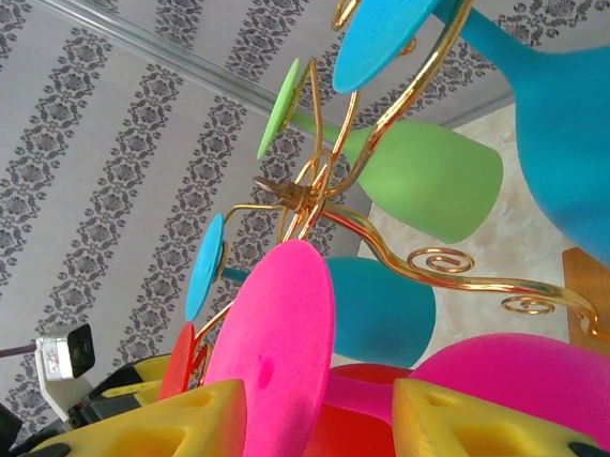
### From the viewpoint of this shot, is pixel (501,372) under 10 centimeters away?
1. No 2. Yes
1

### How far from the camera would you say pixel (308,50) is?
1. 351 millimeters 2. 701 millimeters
2

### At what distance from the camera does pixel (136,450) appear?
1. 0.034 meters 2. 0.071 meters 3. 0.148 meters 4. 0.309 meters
2

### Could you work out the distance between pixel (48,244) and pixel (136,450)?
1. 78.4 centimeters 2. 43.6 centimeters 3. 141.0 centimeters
1

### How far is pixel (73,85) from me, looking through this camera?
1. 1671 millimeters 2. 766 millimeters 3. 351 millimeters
2

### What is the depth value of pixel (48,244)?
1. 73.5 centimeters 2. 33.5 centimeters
1

